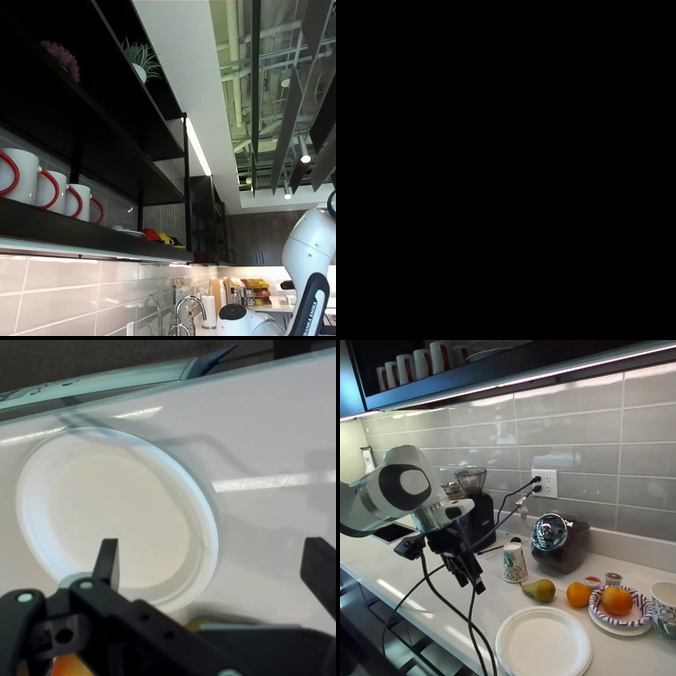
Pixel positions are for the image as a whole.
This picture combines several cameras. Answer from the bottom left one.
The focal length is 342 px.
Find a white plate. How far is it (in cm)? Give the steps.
Pixel: (122, 513)
Opposite edges: (16, 485), (217, 543)
Span in the image = sqrt((217 - 16)^2 + (543 - 485)^2) = 209 px
Real span ≈ 21.3 cm
Depth = focal length * real span / span in the image = 342 * 21.3 / 209 = 34.9 cm
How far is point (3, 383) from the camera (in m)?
1.32
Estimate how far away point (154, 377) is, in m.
0.36
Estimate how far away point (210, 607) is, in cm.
38.2
